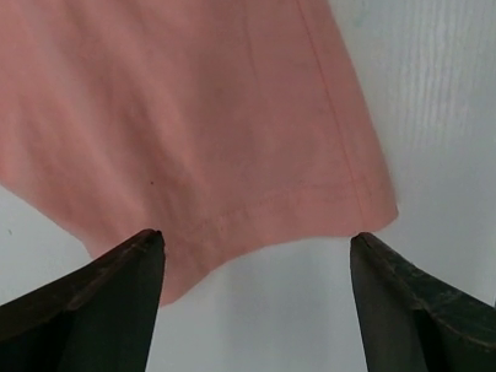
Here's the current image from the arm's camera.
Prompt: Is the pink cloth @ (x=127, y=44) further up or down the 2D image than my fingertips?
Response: up

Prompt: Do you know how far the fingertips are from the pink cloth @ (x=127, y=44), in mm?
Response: 93 millimeters

